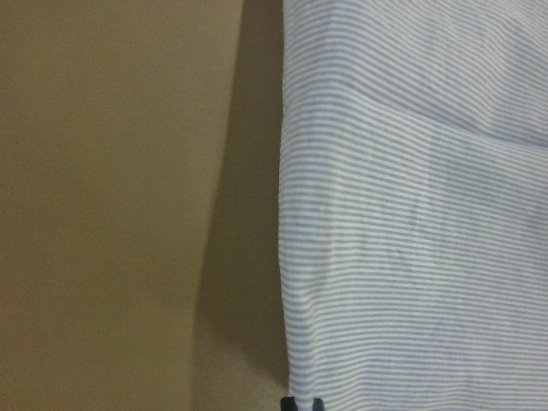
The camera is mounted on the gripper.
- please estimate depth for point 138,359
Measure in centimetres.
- 17.0 centimetres
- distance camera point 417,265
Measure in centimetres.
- 20.2 centimetres
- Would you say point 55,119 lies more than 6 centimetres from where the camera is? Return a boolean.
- true
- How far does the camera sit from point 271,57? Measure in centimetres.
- 18.0 centimetres
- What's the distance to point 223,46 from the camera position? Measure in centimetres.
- 17.4 centimetres
